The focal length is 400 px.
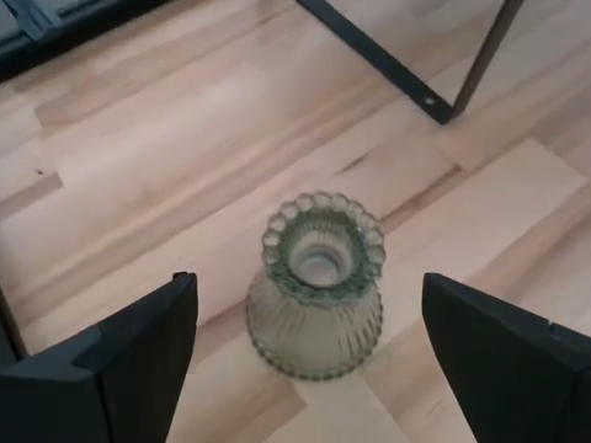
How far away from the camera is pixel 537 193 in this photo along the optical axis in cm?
23.4

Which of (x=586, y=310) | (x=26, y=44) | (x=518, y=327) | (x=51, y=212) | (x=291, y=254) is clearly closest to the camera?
(x=518, y=327)

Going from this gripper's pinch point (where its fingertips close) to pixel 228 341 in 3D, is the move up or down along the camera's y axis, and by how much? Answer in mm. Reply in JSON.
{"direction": "down", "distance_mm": 41}

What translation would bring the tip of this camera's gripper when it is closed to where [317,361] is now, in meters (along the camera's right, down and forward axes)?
(0.005, 0.047, 0.082)

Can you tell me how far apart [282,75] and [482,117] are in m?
0.131

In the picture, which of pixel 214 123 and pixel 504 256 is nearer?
pixel 504 256

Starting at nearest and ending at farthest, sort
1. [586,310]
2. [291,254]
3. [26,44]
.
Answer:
[291,254] < [586,310] < [26,44]

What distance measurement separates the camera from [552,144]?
0.248 meters

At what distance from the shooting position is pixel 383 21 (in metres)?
0.291

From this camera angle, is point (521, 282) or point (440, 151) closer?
point (521, 282)

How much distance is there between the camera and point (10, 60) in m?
0.274

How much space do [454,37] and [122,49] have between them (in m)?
0.237

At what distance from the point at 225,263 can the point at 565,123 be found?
0.741 ft

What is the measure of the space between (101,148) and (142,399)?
0.219 m

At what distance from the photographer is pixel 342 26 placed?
0.288 m

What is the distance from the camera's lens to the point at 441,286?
99mm

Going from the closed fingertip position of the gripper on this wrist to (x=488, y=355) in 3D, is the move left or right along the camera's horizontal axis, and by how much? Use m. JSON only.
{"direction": "right", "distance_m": 0.033}

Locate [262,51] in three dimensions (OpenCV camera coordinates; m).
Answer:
(-0.023, -0.119, 0.279)

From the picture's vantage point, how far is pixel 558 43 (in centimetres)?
28.1

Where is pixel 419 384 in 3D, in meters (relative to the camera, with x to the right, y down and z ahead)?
(0.059, 0.079, 0.193)

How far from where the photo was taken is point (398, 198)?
9.21 inches

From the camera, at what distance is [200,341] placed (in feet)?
0.662

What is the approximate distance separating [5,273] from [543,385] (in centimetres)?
25.4

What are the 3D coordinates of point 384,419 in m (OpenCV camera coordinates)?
(0.042, 0.093, 0.187)

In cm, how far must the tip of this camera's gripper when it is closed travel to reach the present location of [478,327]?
4.2

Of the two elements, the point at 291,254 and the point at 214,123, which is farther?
the point at 214,123

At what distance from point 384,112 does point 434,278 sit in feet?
0.579
